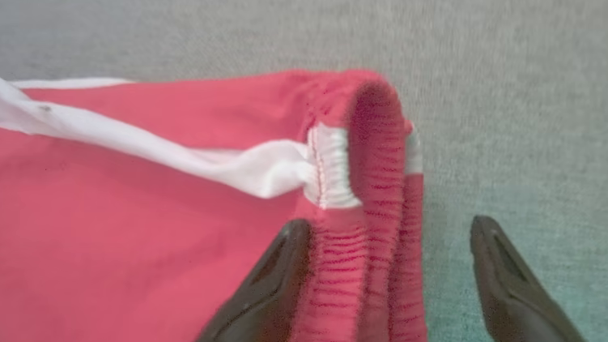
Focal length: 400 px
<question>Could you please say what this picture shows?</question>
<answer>It shows a red and white piece of clothing with a gathered edge lying on a grey-green surface, with the dark fingers of a gripper close by.</answer>
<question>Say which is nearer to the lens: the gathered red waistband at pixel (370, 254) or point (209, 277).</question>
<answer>The gathered red waistband at pixel (370, 254)</answer>
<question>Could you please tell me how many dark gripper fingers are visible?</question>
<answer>There are two dark gripper fingers visible.</answer>
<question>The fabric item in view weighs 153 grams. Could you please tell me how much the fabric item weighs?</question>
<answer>The fabric item weighs 153 grams.</answer>
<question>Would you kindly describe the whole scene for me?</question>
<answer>A red garment with a white stripe and a gathered, elastic-looking band lies on a plain grey-green surface. Two dark gripper fingers reach in from the bottom of the picture, one over the garment and one to the right of it. The picture is slightly blurry.</answer>
